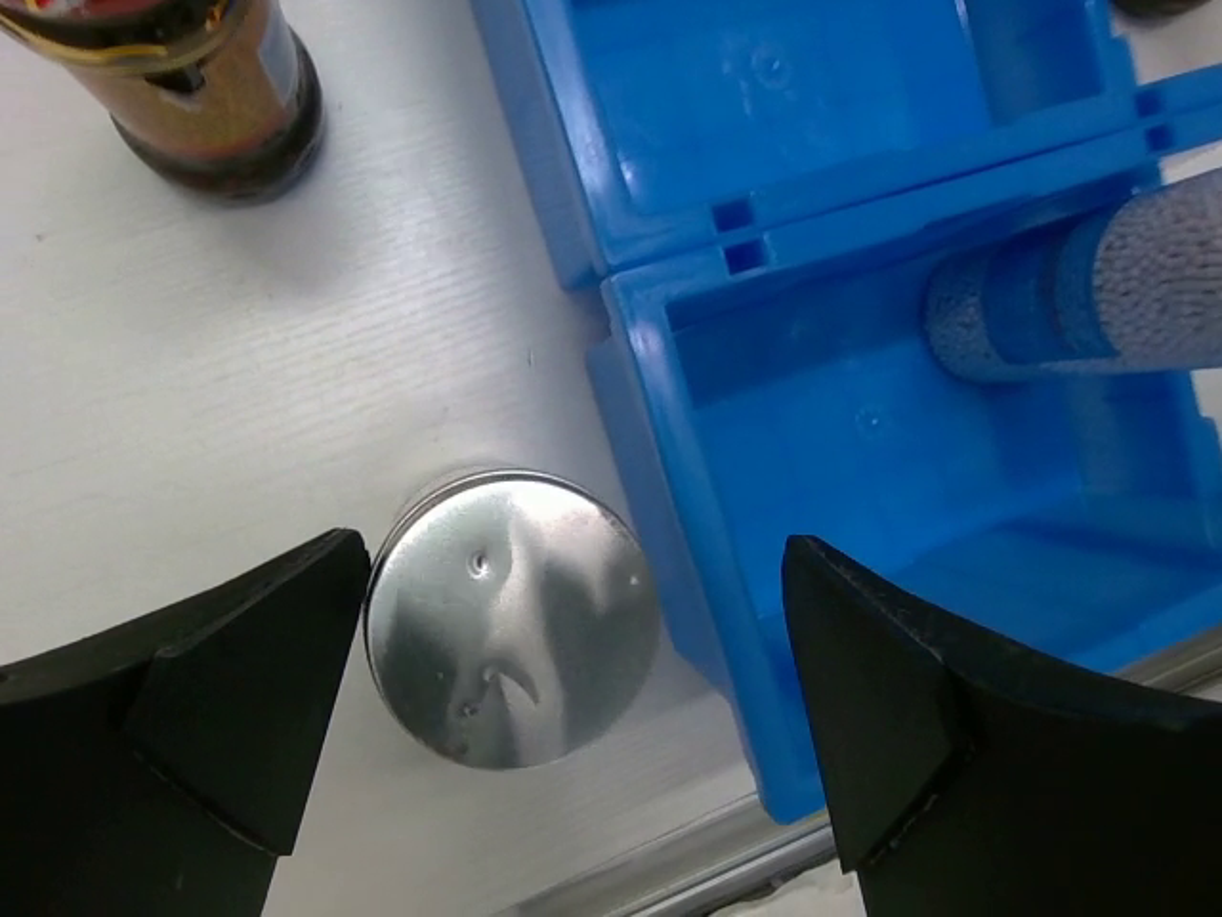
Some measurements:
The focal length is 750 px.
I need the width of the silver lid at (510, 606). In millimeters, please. ~55 mm.
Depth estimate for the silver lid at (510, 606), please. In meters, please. ~0.142 m.
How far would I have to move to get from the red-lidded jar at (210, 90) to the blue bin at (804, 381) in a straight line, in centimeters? ~23.0 cm.
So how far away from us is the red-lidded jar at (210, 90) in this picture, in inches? ~7.4 in.
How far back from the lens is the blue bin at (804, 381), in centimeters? ~31.2 cm.
